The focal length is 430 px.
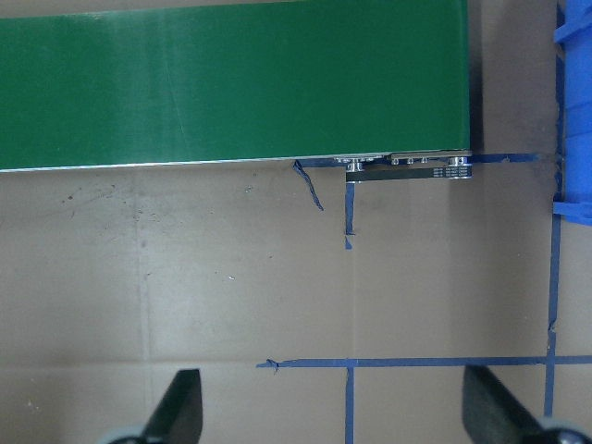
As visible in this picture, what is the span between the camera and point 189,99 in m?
0.426

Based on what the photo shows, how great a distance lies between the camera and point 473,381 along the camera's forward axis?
0.136 metres

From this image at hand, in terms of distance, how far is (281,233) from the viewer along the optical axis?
1.660 feet

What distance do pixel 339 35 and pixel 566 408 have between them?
0.504 meters

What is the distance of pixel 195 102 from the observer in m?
0.425

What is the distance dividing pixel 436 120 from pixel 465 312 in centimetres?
23.2

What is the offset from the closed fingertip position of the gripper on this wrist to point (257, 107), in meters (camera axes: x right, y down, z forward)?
(-0.051, -0.170, 0.264)

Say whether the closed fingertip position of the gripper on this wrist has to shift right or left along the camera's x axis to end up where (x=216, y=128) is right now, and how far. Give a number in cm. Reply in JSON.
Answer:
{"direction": "left", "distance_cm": 9.2}

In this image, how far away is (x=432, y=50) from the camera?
16.39 inches

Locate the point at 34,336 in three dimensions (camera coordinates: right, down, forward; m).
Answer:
(-0.322, 0.140, 0.525)

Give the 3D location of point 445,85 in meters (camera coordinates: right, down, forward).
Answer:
(0.143, -0.133, 0.418)

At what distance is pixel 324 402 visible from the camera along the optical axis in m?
0.522

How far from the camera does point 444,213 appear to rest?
19.62 inches

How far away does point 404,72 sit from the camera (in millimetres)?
418

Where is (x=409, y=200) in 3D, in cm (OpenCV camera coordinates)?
(12.9, -2.5, 49.8)

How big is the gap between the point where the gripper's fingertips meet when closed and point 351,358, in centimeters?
37.5

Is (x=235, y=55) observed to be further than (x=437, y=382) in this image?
No

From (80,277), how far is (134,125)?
21.0 centimetres

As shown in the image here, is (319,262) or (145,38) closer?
(145,38)

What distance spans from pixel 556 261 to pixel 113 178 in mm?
527

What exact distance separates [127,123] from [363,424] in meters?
0.436

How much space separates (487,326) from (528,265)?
0.283ft

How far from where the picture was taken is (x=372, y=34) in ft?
1.367

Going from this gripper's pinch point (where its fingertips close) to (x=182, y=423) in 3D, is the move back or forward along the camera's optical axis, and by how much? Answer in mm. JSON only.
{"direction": "back", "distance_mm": 37}
